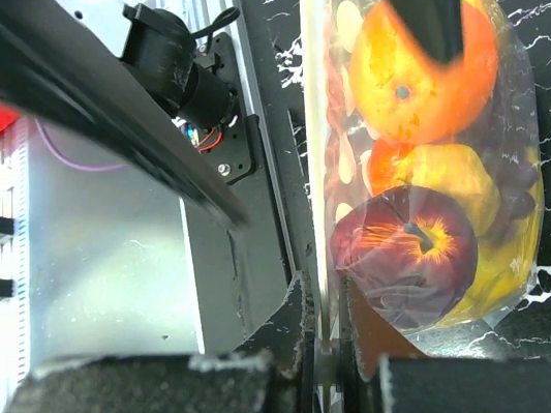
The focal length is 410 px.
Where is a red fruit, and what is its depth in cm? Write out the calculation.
Position in the image: (405, 243)
Endpoints: (363, 203), (459, 299)
Size in pixels = sqrt((459 - 363)**2 + (299 - 203)**2) = 136 px
True size ~ 5.8 cm
Depth = focal length * true size / size in pixels = 410 * 5.8 / 136 = 17.5 cm
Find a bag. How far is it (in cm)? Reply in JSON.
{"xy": [426, 180], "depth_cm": 17.7}
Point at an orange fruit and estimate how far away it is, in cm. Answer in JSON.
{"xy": [417, 100], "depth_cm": 18.6}
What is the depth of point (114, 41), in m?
0.336
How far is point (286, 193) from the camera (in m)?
0.434
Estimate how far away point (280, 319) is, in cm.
9.5
